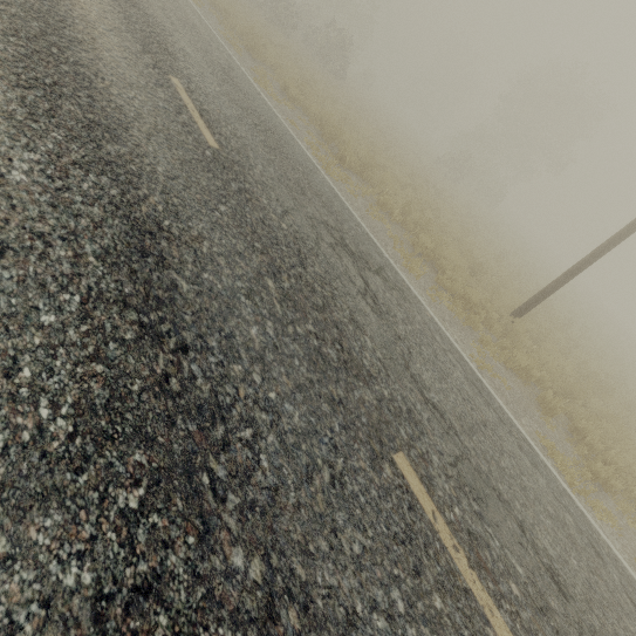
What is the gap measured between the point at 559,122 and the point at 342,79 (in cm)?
2231

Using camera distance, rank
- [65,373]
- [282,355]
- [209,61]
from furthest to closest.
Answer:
[209,61], [282,355], [65,373]

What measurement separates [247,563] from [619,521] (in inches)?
292

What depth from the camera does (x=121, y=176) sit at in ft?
13.1

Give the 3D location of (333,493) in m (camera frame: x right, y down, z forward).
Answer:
(0.12, 1.35, 2.96)

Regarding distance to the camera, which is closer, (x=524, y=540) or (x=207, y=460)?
(x=207, y=460)

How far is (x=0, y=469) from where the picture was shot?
195cm

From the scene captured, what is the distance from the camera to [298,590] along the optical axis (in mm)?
2357

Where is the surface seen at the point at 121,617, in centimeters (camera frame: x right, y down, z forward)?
(-92, 140, 185)

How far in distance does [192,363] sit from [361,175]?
10870mm

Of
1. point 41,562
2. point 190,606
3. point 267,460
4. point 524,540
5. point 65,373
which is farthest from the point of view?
point 524,540

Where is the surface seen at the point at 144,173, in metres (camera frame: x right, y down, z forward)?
(-1.96, -1.65, 4.26)

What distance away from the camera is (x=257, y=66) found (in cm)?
1395

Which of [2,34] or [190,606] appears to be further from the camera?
[2,34]

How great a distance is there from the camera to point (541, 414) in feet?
25.2

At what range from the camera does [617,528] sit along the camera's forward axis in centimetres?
635

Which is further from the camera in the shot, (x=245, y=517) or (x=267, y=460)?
(x=267, y=460)

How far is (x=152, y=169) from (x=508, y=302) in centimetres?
1087

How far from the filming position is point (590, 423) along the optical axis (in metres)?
8.22

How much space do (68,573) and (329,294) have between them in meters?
3.74

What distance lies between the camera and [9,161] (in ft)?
10.7

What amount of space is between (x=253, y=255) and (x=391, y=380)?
7.33 ft
